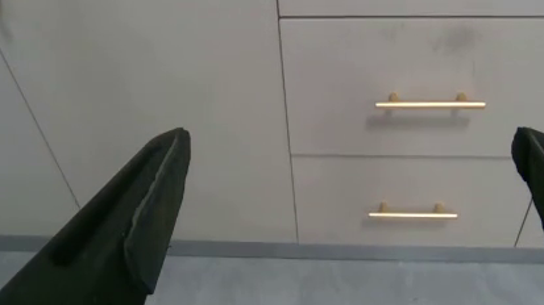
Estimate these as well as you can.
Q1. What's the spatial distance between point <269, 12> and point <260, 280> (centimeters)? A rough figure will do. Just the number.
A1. 52

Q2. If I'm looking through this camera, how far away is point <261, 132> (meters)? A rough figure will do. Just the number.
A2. 0.65

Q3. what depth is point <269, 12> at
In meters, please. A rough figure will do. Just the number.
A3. 0.54

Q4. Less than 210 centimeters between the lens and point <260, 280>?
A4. yes

